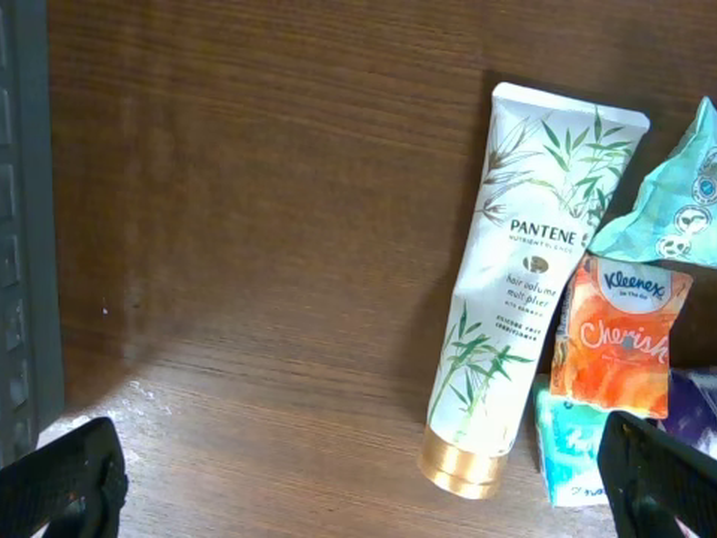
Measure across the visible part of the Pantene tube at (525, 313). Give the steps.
Real size: about 21.3 cm
Opposite edges: (485, 496), (573, 99)
Size in pixels = sqrt((573 - 485)^2 + (496 - 99)^2) = 407 px
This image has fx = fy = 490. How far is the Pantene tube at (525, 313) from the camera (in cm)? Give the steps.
Distance = focal length * real size / size in pixels = 490 * 21.3 / 407 = 25.6 cm
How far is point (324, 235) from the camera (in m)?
0.283
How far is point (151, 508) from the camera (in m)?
0.350
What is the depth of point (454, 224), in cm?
27.2
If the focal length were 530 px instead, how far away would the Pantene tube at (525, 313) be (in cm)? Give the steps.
Distance = focal length * real size / size in pixels = 530 * 21.3 / 407 = 27.7 cm
